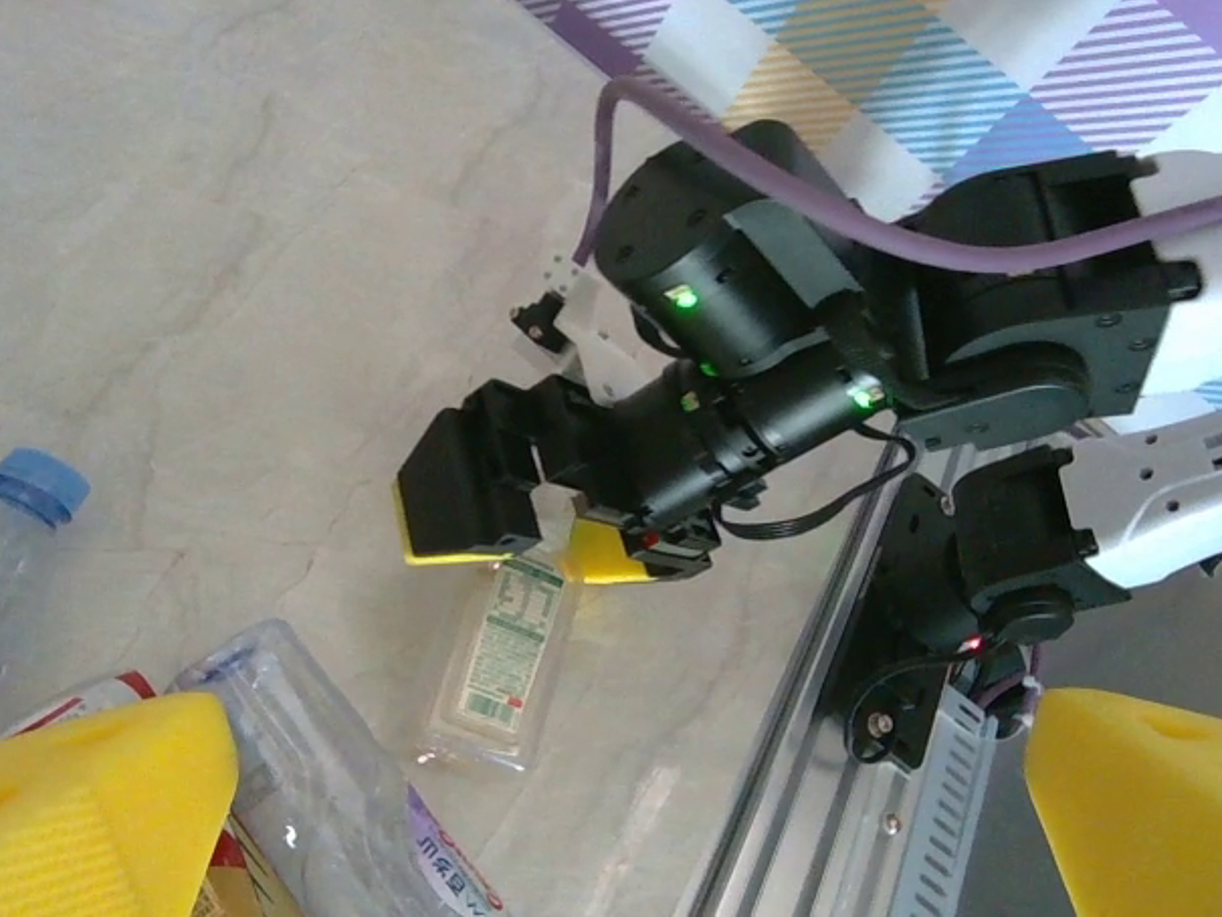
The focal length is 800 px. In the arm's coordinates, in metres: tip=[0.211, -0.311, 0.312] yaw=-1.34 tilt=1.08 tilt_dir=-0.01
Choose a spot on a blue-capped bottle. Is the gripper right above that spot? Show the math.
Blue-capped bottle: pixel (29, 499)
Where the gripper would land: (344, 871)
Error right in the picture ≈ -0.138 m
Error up in the picture ≈ 0.121 m
Picture right, in the arm's axes = (cos(yaw), sin(yaw)) = (cos(-1.34), sin(-1.34)) = (0.229, -0.973)
Picture up, in the arm's axes = (-sin(yaw), cos(yaw)) = (0.973, 0.229)
Move = error right * picture right + error up * picture up = -0.138 * (0.229, -0.973) + 0.121 * (0.973, 0.229) = (0.086, 0.162) m
New position = tip + move = (0.211, -0.311) + (0.086, 0.162) = (0.297, -0.149) m
Length of the move = sqrt(0.086^2 + 0.162^2) = 0.183 m
Lined up (within 0.02 m)? 0.183 >= 0.02, so no
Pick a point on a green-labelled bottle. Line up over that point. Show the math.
Green-labelled bottle: pixel (503, 655)
Where the gripper would land: (344, 871)
Error right in the picture ≈ 0.049 m
Error up in the picture ≈ 0.081 m
Picture right, in the arm's axes = (cos(yaw), sin(yaw)) = (cos(-1.34), sin(-1.34)) = (0.229, -0.973)
Picture up, in the arm's axes = (-sin(yaw), cos(yaw)) = (0.973, 0.229)
Move = error right * picture right + error up * picture up = 0.049 * (0.229, -0.973) + 0.081 * (0.973, 0.229) = (0.090, -0.029) m
New position = tip + move = (0.211, -0.311) + (0.090, -0.029) = (0.301, -0.340) m
Length of the move = sqrt(0.090^2 + (-0.029)^2) = 0.095 m
Already lined up (within 0.02 m)? 0.095 >= 0.02, so no
